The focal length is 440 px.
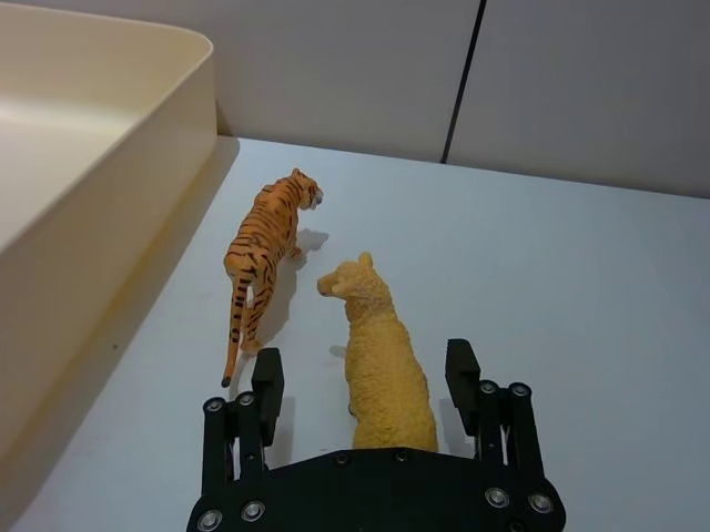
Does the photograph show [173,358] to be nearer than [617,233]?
Yes

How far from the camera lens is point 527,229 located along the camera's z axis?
33.4 cm

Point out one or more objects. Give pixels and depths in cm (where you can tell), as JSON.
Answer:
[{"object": "yellow woolly toy", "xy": [384, 366]}, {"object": "tiger", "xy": [265, 251], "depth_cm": 20.3}]

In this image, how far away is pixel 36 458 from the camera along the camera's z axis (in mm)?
178

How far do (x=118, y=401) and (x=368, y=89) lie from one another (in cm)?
28.7

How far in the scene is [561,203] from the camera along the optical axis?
36.4 centimetres

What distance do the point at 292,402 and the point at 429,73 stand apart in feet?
0.90

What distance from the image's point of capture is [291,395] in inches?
8.32

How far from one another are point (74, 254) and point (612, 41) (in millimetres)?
379

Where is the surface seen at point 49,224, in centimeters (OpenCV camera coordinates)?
(-11.3, -1.5, 15.9)

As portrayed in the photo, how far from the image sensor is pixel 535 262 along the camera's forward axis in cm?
30.6

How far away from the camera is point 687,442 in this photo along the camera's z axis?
213mm

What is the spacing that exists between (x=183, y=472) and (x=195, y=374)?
47 millimetres

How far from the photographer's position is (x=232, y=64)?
1.146 feet

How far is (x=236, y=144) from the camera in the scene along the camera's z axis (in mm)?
368

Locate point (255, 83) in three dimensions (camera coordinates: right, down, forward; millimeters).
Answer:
(-84, -151, 358)

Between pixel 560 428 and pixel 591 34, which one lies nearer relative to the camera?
pixel 560 428

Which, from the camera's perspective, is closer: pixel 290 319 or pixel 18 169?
pixel 290 319
